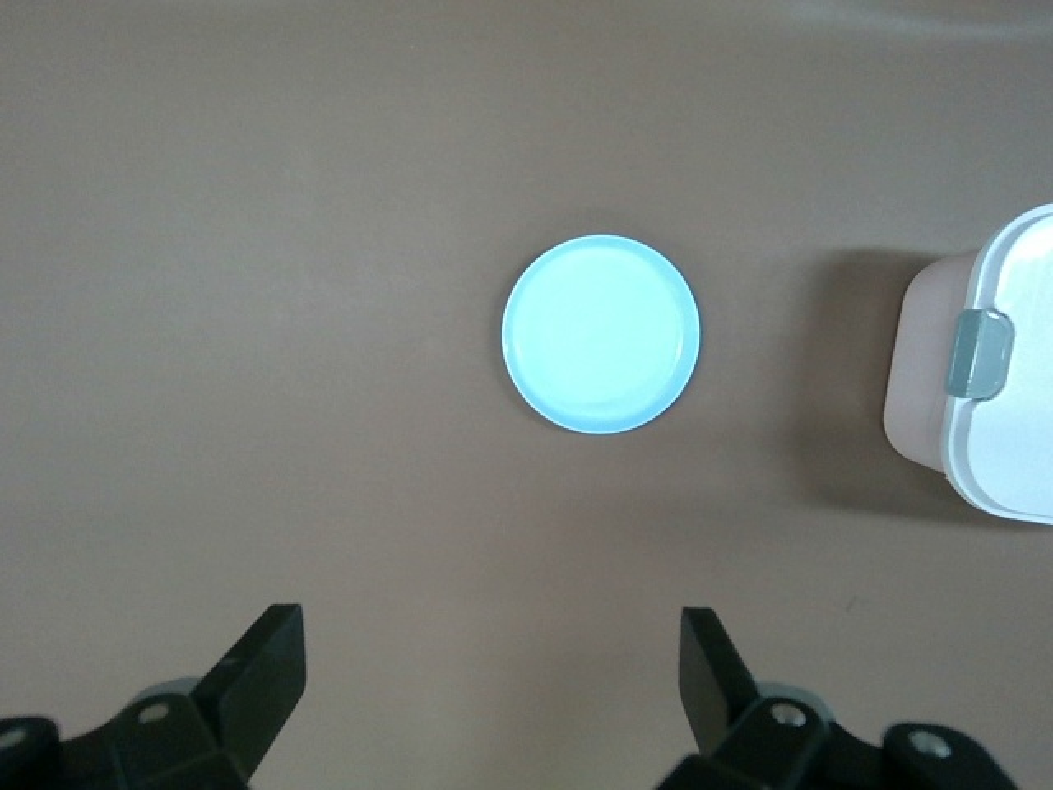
**width check, the blue plate vs 10 cm: is it wider
Reply YES or NO.**
YES

**Need depth of the box from the camera. [cm] Leave out the unit.**
46.5

